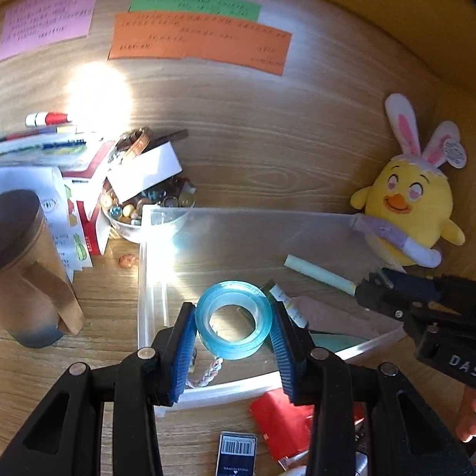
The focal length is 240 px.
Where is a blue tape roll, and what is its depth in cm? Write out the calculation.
Pixel: (234, 293)
Edges: (233, 280), (233, 359)
Apparent size = 359 - 280 = 79 px
Physical size ≈ 4.1 cm
Distance = focal length · physical size / apparent size = 240 · 4.1 / 79 = 12.5 cm
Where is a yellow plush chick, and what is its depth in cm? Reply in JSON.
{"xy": [408, 202], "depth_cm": 26.6}
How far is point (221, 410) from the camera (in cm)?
15.4
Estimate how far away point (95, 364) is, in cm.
15.8
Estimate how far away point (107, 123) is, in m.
0.229
